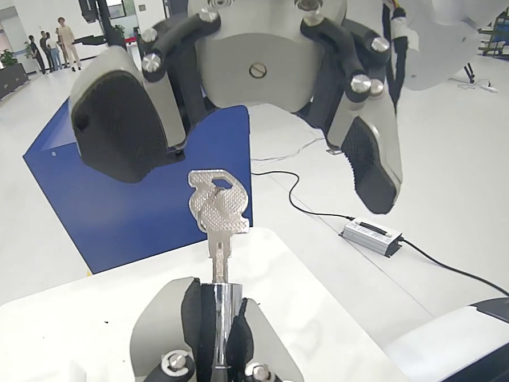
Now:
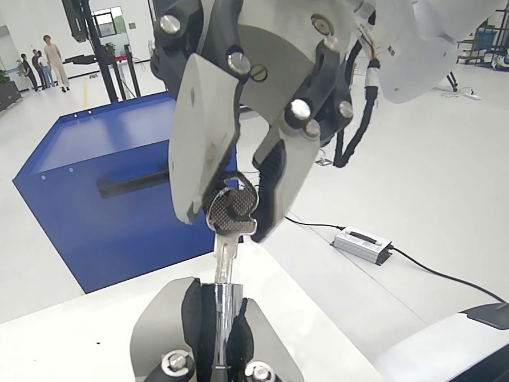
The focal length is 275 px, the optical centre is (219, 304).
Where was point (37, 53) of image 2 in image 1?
[45, 35]
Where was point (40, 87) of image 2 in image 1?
[48, 70]
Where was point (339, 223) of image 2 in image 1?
[349, 213]
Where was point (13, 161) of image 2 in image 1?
[21, 142]
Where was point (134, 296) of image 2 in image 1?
[139, 279]
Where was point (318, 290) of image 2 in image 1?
[325, 280]
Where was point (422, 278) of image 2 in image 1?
[431, 271]
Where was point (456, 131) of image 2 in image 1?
[471, 123]
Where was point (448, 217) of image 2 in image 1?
[461, 210]
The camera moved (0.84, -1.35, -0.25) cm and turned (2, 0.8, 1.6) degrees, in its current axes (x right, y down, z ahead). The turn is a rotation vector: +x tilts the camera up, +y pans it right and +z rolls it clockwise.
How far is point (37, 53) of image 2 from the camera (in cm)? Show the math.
Same point in image 1: (45, 35)
Lens distortion: too large to triangulate
Depth ≈ 485.7 cm
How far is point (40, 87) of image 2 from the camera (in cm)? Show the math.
Same point in image 1: (48, 70)
Lens distortion: too large to triangulate
Depth ≈ 543.4 cm
